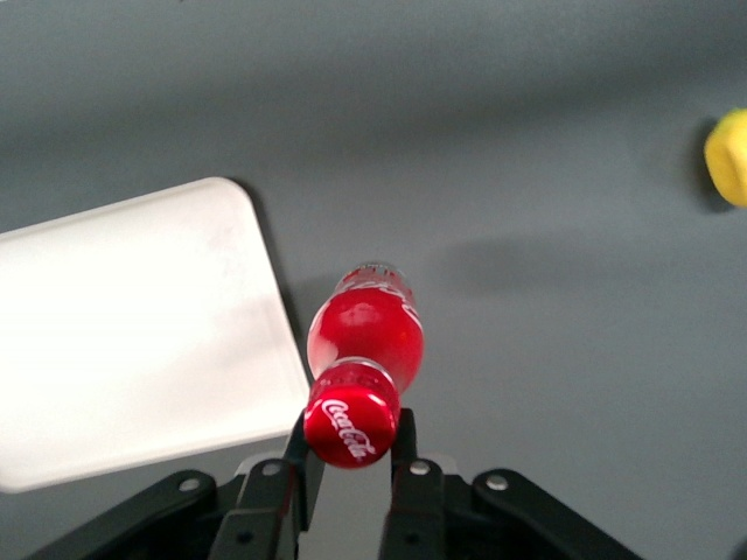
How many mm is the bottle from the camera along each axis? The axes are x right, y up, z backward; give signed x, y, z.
-5, -23, -164
